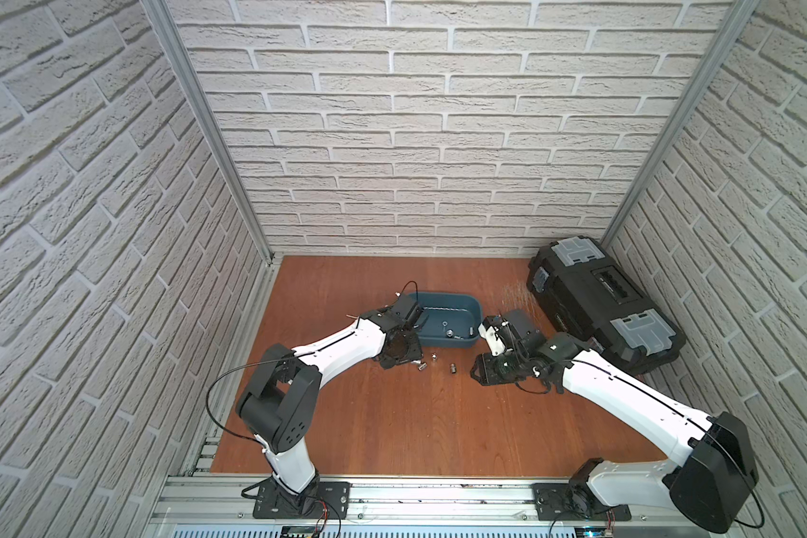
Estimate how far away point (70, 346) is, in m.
0.546
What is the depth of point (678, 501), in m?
0.455
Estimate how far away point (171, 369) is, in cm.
78.3
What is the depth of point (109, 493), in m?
0.630
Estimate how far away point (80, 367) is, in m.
0.565
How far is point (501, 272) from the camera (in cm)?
119.7
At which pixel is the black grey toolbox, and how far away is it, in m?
(580, 290), 0.930 m
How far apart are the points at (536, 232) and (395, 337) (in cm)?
75.1
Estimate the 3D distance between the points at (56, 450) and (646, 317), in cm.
118.5
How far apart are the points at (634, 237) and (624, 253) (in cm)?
6.4
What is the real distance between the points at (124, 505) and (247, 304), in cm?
60.7
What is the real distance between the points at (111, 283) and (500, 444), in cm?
87.0
